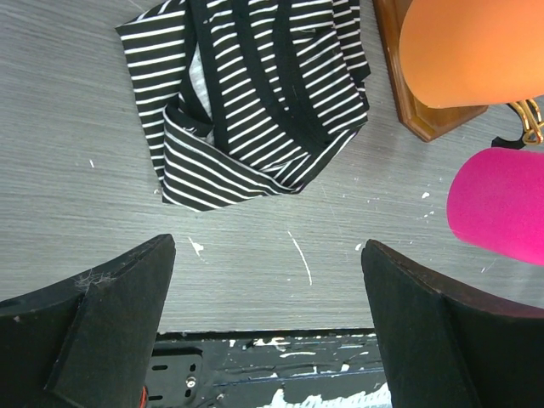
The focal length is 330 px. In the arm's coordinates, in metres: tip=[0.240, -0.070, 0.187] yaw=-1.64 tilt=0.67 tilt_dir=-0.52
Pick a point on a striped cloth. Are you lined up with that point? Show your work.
Striped cloth: pixel (250, 95)
Going straight down, the gripper lands at: (211, 177)
Offset right in the picture ≈ 0.038 m
Offset up in the picture ≈ 0.069 m
Picture right, in the arm's axes = (cos(yaw), sin(yaw)) = (cos(-1.64), sin(-1.64)) = (-0.069, -0.998)
Picture up, in the arm's axes = (-sin(yaw), cos(yaw)) = (0.998, -0.069)
Move = offset right · picture right + offset up · picture up = 0.038 · (-0.069, -0.998) + 0.069 · (0.998, -0.069) = (0.066, -0.043) m
Target = tip + move = (0.240, -0.070) + (0.066, -0.043) = (0.306, -0.113) m
Length of the move = √(0.066² + (-0.043)²) = 0.079 m
Lined up (within 0.02 m)? 0.079 ≥ 0.02, so no
